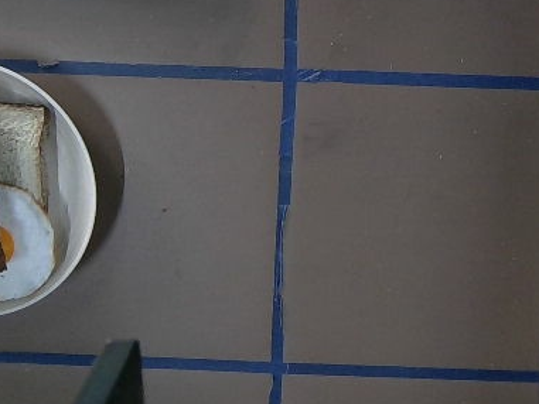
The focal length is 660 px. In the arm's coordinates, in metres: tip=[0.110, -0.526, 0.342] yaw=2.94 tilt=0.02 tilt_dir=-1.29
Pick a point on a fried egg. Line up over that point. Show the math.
Fried egg: pixel (26, 230)
Going straight down, the gripper lands at: (309, 145)
Offset right in the image ≈ -0.214 m
Offset up in the image ≈ -0.057 m
Image right, in the arm's axes = (cos(yaw), sin(yaw)) = (cos(2.94), sin(2.94)) = (-0.980, 0.200)
Image up, in the arm's axes = (-sin(yaw), cos(yaw)) = (-0.200, -0.980)
Move = offset right · image right + offset up · image up = -0.214 · (-0.980, 0.200) + (-0.057) · (-0.200, -0.980) = (0.221, 0.013) m
Target = tip + move = (0.110, -0.526) + (0.221, 0.013) = (0.331, -0.513) m
Length of the move = √(0.221² + 0.013²) = 0.221 m
Lined up before the move (within 0.02 m)? 0.221 ≥ 0.02, so no
